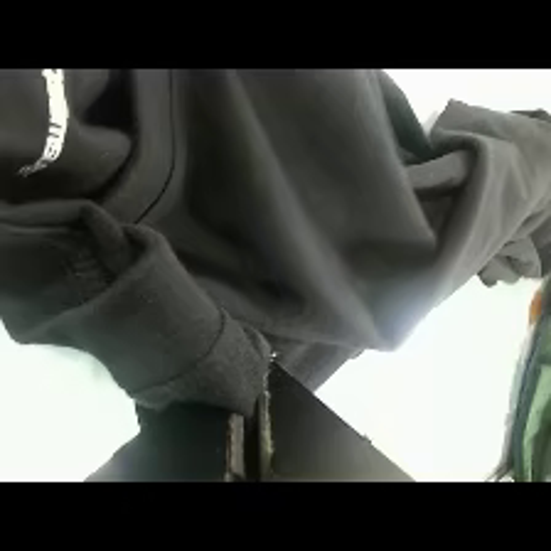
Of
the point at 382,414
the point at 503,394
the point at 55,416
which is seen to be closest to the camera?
the point at 55,416

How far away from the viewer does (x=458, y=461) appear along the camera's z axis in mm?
548

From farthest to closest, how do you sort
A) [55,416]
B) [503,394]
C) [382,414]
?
[503,394] > [382,414] > [55,416]

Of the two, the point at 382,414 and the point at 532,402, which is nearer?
the point at 382,414

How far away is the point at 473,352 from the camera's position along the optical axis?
51.9 cm

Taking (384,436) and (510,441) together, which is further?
(510,441)

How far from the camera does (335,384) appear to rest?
35.3cm

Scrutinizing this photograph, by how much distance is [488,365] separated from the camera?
1.819 ft

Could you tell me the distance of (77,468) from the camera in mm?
225

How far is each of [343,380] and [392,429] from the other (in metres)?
0.095

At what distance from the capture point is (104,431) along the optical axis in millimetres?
231

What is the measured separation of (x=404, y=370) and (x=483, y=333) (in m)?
0.142

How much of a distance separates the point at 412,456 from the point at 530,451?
0.269 meters

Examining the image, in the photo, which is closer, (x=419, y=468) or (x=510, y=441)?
(x=419, y=468)

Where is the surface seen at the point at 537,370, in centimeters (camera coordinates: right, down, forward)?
(29.7, 9.0, 62.6)

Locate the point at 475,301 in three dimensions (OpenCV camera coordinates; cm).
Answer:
(18.4, 1.4, 49.6)

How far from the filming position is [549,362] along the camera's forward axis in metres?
0.625

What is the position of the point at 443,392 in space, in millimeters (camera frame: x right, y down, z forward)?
(154, 88, 486)

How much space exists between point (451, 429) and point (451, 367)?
66 millimetres

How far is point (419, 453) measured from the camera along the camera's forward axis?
47.4cm

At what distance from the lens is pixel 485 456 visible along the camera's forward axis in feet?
1.988

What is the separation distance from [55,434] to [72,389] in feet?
0.056
